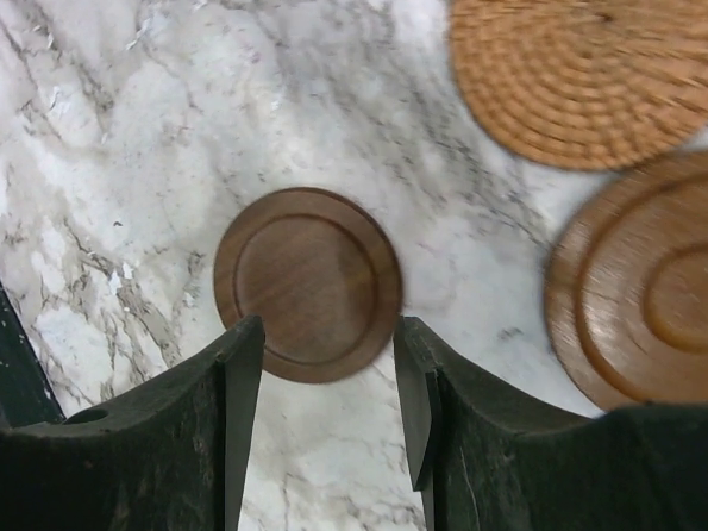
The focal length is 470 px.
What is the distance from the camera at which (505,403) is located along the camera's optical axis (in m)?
0.078

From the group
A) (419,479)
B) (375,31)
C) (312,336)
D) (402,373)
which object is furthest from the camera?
(312,336)

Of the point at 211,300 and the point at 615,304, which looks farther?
the point at 211,300

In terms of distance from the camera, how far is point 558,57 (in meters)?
0.171

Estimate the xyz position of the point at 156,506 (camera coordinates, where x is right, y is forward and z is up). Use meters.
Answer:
(-0.027, 0.064, -0.033)

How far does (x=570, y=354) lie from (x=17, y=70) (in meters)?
0.295

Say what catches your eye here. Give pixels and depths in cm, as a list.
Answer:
- woven coaster (586, 63): 16.9 cm
- dark brown coaster (308, 282): 21.0 cm
- ringed wooden coaster (651, 288): 17.5 cm

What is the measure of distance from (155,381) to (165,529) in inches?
1.20

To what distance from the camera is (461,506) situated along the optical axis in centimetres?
7.3

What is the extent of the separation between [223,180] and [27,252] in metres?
0.129

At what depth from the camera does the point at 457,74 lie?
18.0cm

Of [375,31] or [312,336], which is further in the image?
[312,336]

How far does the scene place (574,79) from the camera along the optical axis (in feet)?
0.560

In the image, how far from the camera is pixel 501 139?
0.594ft

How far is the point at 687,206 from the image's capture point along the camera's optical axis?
0.166 m

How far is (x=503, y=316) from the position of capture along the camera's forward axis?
19.6 centimetres

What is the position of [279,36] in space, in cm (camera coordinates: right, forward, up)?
(-3.2, 20.0, 9.9)

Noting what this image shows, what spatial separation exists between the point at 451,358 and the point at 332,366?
117 mm
